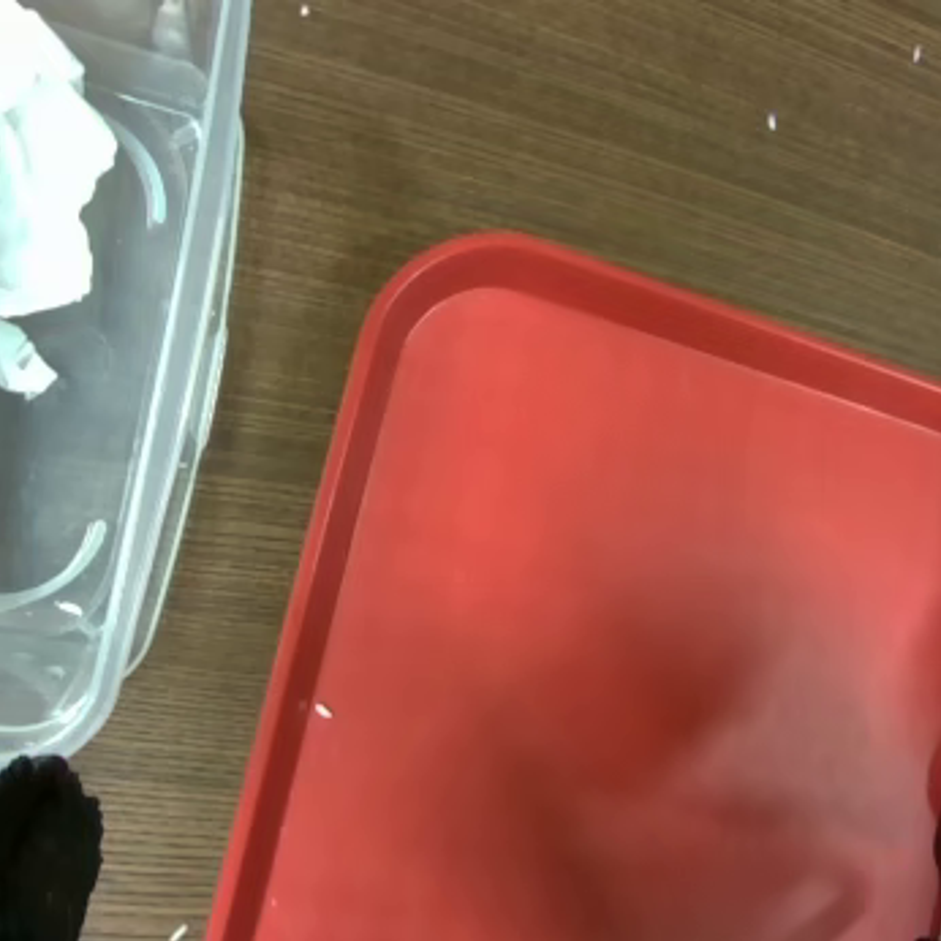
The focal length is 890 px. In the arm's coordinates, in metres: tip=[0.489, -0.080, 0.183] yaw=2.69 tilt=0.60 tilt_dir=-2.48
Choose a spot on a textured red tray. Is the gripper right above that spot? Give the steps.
Textured red tray: at (700, 553)
Spot straight below the gripper: (338, 640)
Gap right in the image: about 0.125 m
Gap up in the image: about 0.028 m
Image right, in the arm's axes = (cos(yaw), sin(yaw)) = (cos(2.69), sin(2.69)) = (-0.900, 0.436)
Image up, in the arm's axes = (-sin(yaw), cos(yaw)) = (-0.436, -0.900)
Move = gap right * image right + gap up * image up = 0.125 * (-0.900, 0.436) + 0.028 * (-0.436, -0.900) = (-0.125, 0.029) m
New position = tip + move = (0.489, -0.080) + (-0.125, 0.029) = (0.364, -0.051) m
Distance to move = sqrt((-0.125)^2 + 0.029^2) = 0.128 m
Lined up (within 0.02 m)? 0.128 >= 0.02, so no
